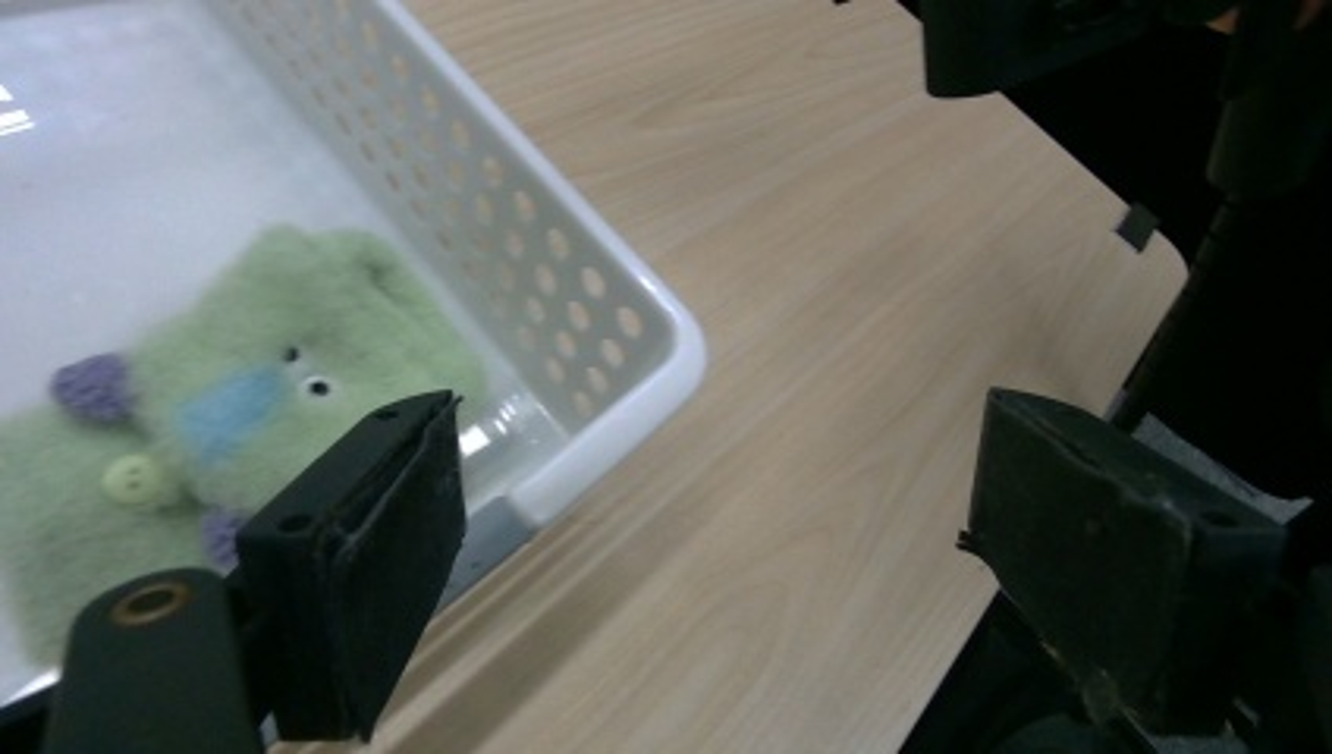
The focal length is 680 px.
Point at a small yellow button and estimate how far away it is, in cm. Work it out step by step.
Pixel: (136, 485)
Opposite edges: (138, 457), (138, 507)
Apparent size = 507 - 457 = 50 px
Actual size: about 1.1 cm
Distance from the camera = focal length * actual size / apparent size = 680 * 1.1 / 50 = 15.0 cm
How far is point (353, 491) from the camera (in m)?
0.068
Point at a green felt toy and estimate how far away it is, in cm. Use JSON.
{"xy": [186, 422], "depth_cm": 15.4}
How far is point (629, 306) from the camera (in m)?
0.180
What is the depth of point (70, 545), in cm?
14.3
